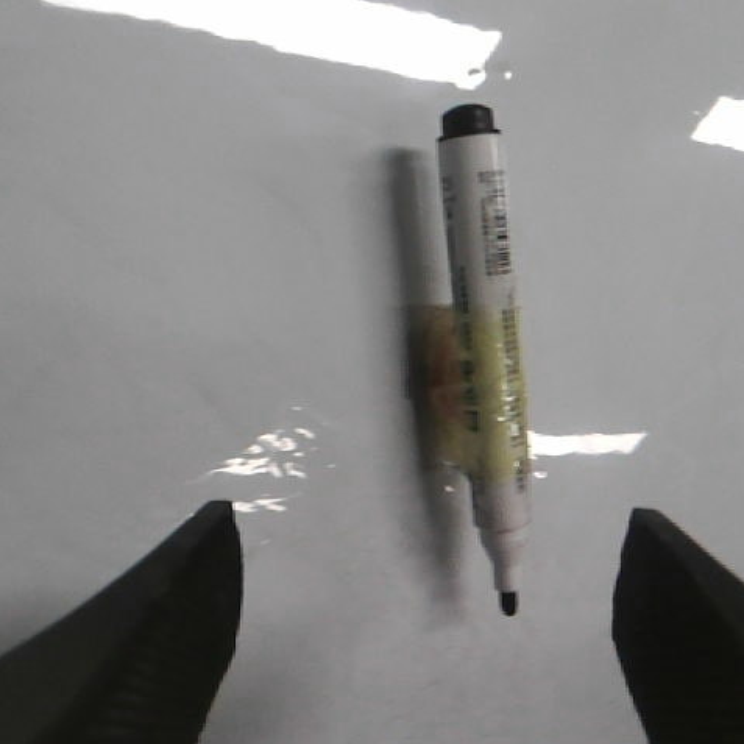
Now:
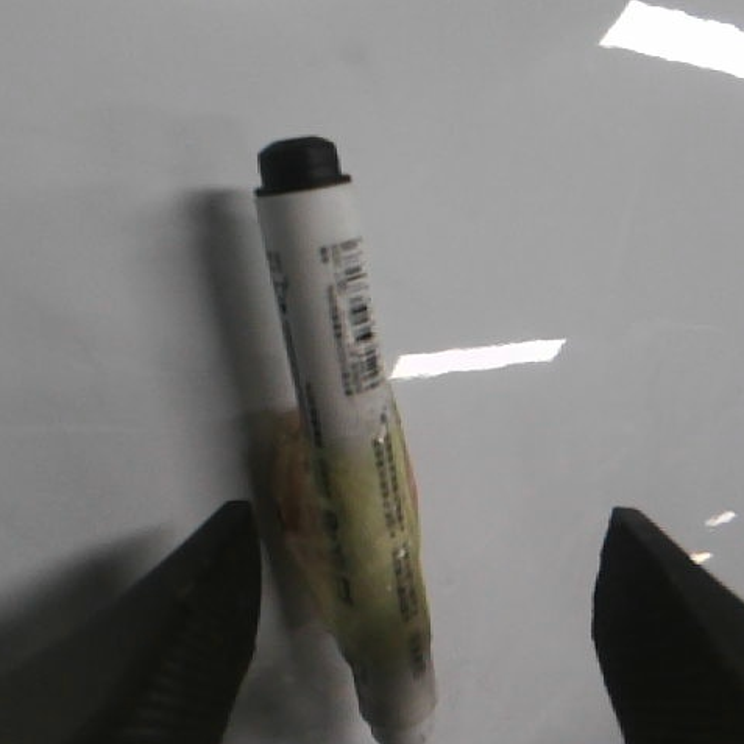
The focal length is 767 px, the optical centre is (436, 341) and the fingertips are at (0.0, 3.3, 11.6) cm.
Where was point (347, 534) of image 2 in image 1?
[479, 376]
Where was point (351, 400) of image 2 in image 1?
[490, 279]
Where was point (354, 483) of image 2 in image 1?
[488, 339]
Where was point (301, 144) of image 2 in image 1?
[470, 107]
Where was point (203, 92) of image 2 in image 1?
[404, 83]
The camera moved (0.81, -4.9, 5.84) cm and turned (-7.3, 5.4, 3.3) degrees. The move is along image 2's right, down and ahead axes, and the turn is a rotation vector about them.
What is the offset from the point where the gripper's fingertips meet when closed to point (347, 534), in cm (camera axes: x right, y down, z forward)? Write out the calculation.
Match in image 1: (479, 376)
Lens distortion: small
With the camera's turn undone = (479, 376) rotated by (7.3, -5.4, -3.3) degrees = (406, 278)
Shift in y = 278 - 534 = -256 px
Pixels from centre = 278 - 341 = -63 px
Depth = (focal length · move down - pixels from centre · move ahead) / shift = (767 · (-4.9) - (-63) · 5.84) / (-256) = (-3758.3 - (-367.92)) / (-256) = -3390.38 / (-256) = 13.2 cm
Right of the camera = (x - centre x) · depth / focal length = (347 - 436) · 13.2 / 767 = -1.5 cm
Down from the camera = (y - centre y) · depth / focal length = (534 - 341) · 13.2 / 767 = 3.3 cm
Offset = (right, down, depth) - fingertips = (-1.5, 3.3, 13.2) - (0.0, 3.3, 11.6) = (-1.5, 0.0, 1.6) cm
Would closing now pinch that exact spot? maybe
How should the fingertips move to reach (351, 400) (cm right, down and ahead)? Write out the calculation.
Match in image 1: (490, 279)
Lens distortion: small
With the camera's turn undone = (490, 279) rotated by (7.3, -5.4, -3.3) degrees = (411, 178)
Shift in y = 178 - 400 = -222 px
Pixels from centre = 178 - 341 = -163 px
Depth = (focal length · move down - pixels from centre · move ahead) / shift = (767 · (-4.9) - (-163) · 5.84) / (-222) = (-3758.3 - (-951.92)) / (-222) = -2806.38 / (-222) = 12.6 cm
Right of the camera = (x - centre x) · depth / focal length = (351 - 436) · 12.6 / 767 = -1.4 cm
Down from the camera = (y - centre y) · depth / focal length = (400 - 341) · 12.6 / 767 = 1.0 cm
Offset = (right, down, depth) - fingertips = (-1.4, 1.0, 12.6) - (0.0, 3.3, 11.6) = (-1.4, -2.3, 1.0) cm
Would closing now pinch that exact spot? no
